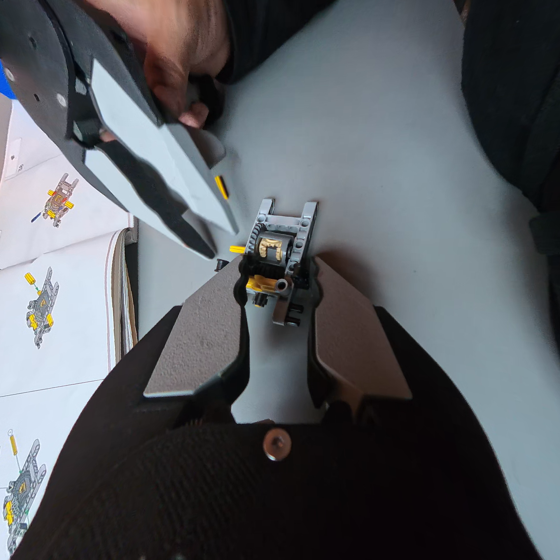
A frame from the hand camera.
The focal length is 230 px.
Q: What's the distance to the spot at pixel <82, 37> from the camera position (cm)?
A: 10.7 centimetres
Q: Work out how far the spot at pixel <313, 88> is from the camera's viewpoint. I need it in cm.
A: 19.3 centimetres
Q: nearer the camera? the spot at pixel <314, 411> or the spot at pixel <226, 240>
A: the spot at pixel <314, 411>
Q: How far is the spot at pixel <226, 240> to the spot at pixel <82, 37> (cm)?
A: 11.8 centimetres
